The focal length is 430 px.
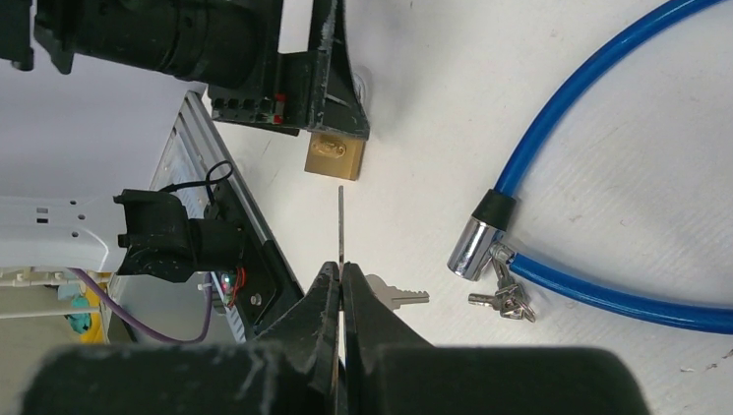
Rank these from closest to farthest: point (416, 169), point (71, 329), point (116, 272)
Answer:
point (416, 169), point (116, 272), point (71, 329)

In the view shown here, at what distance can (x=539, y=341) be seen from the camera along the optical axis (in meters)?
0.27

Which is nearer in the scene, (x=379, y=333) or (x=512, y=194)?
(x=379, y=333)

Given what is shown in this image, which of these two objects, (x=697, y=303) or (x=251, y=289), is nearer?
(x=697, y=303)

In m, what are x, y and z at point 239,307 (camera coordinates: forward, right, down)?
(0.505, -0.154, 0.121)

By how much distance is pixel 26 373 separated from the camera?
2.14 m

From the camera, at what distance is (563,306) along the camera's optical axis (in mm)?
262

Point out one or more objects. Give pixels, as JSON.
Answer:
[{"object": "loose key", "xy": [400, 296]}, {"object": "blue cable lock", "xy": [618, 298]}]

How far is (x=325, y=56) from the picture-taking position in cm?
27.5

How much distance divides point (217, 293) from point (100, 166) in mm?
340

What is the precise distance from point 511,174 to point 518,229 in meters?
0.04

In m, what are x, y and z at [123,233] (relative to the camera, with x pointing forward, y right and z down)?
(0.400, -0.237, 0.025)

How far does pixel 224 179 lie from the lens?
55.2 cm

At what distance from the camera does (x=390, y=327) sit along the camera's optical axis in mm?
87

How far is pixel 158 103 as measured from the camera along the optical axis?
2.226 feet

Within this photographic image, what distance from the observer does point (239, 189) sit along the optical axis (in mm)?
533

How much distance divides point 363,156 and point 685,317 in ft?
0.86

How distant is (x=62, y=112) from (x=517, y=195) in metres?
0.65
